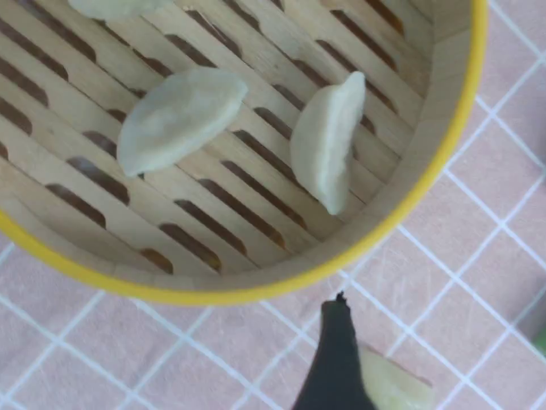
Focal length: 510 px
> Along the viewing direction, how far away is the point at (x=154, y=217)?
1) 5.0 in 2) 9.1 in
2) 9.1 in
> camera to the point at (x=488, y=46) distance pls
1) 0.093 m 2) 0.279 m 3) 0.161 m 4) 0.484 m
2) 0.279 m
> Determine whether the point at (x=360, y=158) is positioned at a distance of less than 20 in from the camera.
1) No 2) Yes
2) Yes
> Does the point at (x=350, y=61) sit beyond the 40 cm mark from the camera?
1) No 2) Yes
1) No
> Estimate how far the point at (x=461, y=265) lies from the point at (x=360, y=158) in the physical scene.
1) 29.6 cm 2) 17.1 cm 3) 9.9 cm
3) 9.9 cm
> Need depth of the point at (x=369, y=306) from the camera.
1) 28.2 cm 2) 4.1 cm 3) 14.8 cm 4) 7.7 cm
1) 28.2 cm
